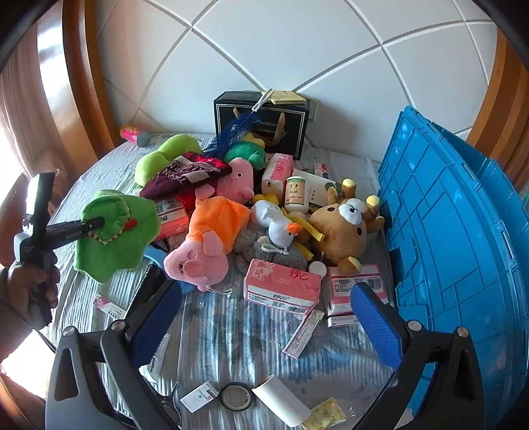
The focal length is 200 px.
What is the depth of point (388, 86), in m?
0.433
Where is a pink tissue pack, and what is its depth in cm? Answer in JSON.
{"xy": [274, 285], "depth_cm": 29.9}
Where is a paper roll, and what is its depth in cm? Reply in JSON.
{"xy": [272, 391], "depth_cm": 24.0}
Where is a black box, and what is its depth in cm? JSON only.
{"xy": [241, 100], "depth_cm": 46.5}
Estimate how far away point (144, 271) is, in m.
0.367
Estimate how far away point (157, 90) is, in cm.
53.2
